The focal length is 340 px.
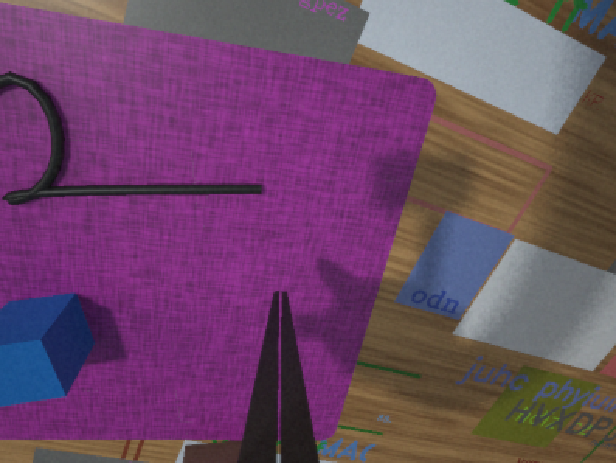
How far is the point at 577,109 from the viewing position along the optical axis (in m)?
0.21

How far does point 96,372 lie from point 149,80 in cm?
19.7

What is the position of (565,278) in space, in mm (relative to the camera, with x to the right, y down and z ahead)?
(184, 32, 268)

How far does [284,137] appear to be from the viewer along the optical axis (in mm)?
183

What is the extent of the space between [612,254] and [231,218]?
0.886 ft

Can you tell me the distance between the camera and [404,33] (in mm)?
173

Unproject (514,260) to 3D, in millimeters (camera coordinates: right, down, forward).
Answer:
(141, 18, 251)

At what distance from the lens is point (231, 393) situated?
0.846ft

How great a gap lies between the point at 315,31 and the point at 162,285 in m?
0.17

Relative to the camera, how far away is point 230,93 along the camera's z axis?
16.8cm

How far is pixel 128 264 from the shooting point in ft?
0.65

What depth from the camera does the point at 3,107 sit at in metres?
0.15

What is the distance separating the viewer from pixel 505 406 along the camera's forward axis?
12.59 inches

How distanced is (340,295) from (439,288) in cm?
7.1

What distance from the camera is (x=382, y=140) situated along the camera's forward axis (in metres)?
0.20

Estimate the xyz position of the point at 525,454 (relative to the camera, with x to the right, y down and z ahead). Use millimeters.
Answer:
(201, 207, 356)
